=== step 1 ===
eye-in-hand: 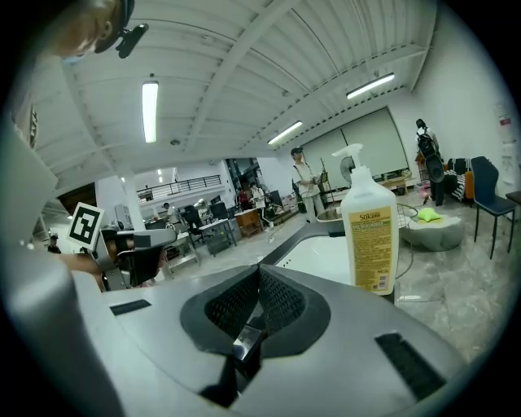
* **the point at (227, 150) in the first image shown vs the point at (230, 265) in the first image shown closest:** The point at (230, 265) in the first image shown.
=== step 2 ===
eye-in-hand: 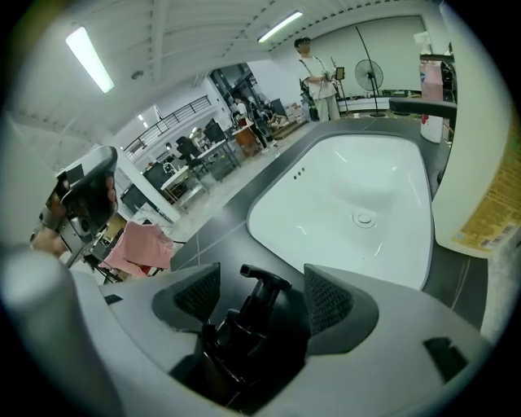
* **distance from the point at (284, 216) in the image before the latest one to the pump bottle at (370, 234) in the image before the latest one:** 4.1 m.
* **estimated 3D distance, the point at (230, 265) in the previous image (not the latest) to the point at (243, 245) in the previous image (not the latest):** 0.9 m.
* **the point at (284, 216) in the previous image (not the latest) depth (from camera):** 4.2 m.
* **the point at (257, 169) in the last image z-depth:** 2.4 m.
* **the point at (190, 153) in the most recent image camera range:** 2.9 m.
